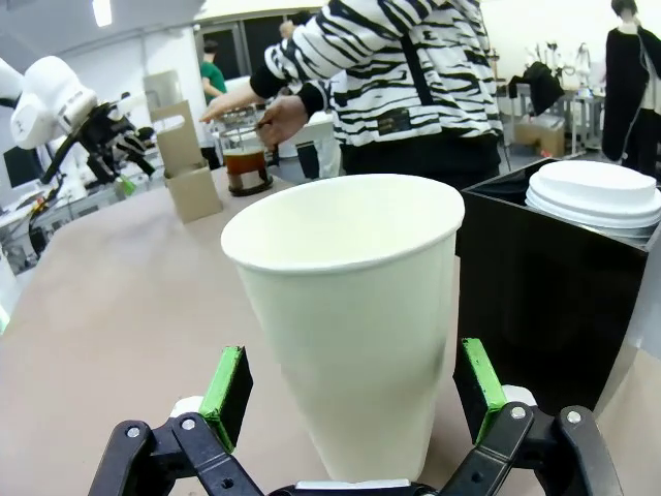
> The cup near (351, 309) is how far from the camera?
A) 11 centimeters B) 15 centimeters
A)
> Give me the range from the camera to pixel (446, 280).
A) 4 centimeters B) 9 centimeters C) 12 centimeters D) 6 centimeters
C)
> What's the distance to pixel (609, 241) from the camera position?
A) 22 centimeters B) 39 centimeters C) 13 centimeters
C)
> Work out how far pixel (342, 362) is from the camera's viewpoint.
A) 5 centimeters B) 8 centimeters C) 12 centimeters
C)
